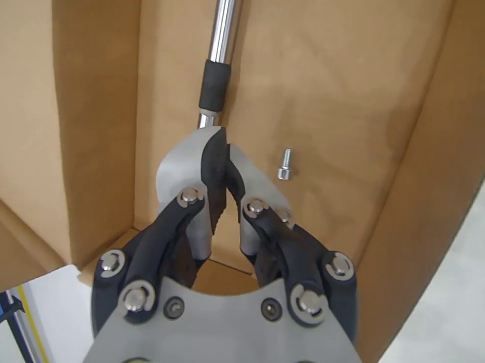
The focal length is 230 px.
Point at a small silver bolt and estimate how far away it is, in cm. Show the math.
Pixel: (285, 169)
Endpoints: (283, 180), (285, 149)
Size in pixels = sqrt((285 - 283)**2 + (180 - 149)**2) = 31 px
True size ~ 2.1 cm
Depth = focal length * true size / size in pixels = 230 * 2.1 / 31 = 15.6 cm
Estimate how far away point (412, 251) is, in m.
0.11
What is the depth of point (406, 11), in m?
0.12
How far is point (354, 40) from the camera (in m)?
0.13
